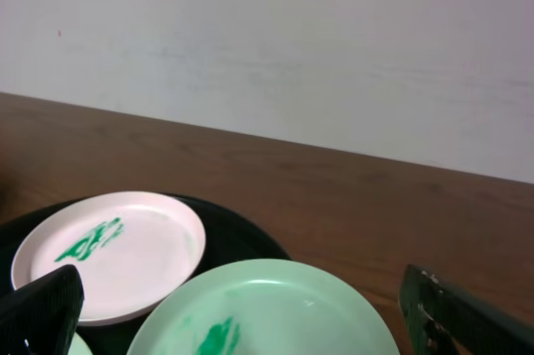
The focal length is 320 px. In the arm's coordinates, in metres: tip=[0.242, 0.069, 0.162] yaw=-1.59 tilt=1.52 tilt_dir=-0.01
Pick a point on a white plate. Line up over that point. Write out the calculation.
White plate: pixel (109, 250)
Where the gripper would land: below the image
Gap right in the image: about -0.142 m
Gap up in the image: about 0.205 m
Image right, in the arm's axes = (cos(yaw), sin(yaw)) = (cos(-1.59), sin(-1.59)) = (-0.019, -1.000)
Image up, in the arm's axes = (-sin(yaw), cos(yaw)) = (1.000, -0.019)
Move = gap right * image right + gap up * image up = -0.142 * (-0.019, -1.000) + 0.205 * (1.000, -0.019) = (0.208, 0.138) m
Target = tip + move = (0.242, 0.069) + (0.208, 0.138) = (0.450, 0.207) m
Distance to move = sqrt(0.208^2 + 0.138^2) = 0.250 m
Lined up before the move (within 0.02 m)? 0.250 >= 0.02, so no
